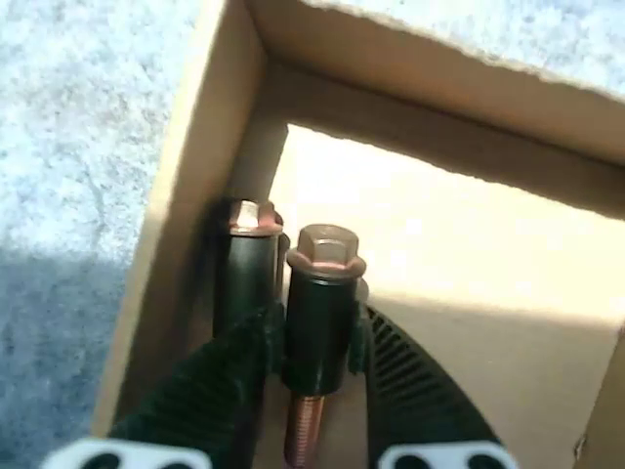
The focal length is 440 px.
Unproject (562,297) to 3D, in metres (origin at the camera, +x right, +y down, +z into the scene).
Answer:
(0.081, 0.021, 0.151)

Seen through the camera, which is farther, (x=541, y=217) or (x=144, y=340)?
(x=541, y=217)

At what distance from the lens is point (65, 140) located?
139 mm

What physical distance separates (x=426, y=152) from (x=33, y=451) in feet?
0.536

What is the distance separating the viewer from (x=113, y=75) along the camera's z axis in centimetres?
13.9

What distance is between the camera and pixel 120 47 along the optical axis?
0.138 m

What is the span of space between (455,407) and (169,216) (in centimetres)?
7.0

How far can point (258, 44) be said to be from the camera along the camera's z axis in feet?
0.395

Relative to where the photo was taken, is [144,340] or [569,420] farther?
[569,420]

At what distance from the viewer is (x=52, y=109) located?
138 millimetres

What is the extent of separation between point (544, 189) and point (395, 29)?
8.3 cm

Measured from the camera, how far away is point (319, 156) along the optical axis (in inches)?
5.61

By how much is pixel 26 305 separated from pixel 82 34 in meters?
0.088

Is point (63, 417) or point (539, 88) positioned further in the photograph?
point (63, 417)

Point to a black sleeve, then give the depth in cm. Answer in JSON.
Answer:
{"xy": [321, 304], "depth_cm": 11.5}

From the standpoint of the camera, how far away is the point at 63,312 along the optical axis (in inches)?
5.62

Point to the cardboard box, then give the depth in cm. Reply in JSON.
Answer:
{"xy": [210, 147], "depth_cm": 10.7}

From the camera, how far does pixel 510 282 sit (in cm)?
15.0

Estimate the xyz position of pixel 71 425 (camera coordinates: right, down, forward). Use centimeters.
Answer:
(-8.3, 6.3, 14.5)
